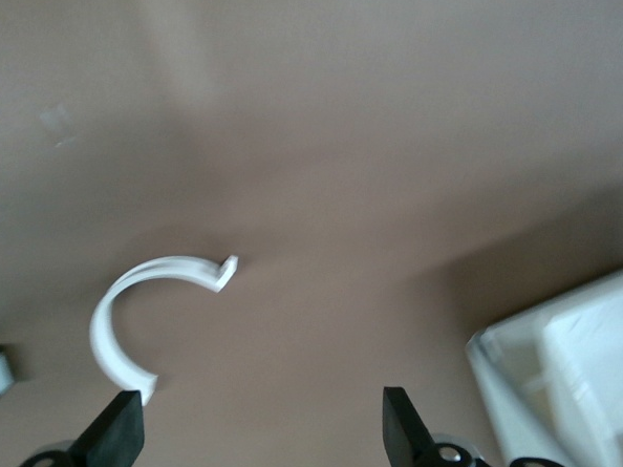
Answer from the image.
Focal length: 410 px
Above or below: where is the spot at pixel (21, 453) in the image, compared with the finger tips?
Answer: In the image, the spot at pixel (21, 453) is below the finger tips.
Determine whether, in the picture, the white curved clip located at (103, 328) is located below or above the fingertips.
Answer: In the picture, the white curved clip located at (103, 328) is above the fingertips.
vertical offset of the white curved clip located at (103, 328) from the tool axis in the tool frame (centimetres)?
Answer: It's 4.7 cm down in the gripper's frame.
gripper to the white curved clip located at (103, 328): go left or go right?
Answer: My answer: left.
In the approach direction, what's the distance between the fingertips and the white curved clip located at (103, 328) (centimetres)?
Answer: The white curved clip located at (103, 328): 24.2 cm.
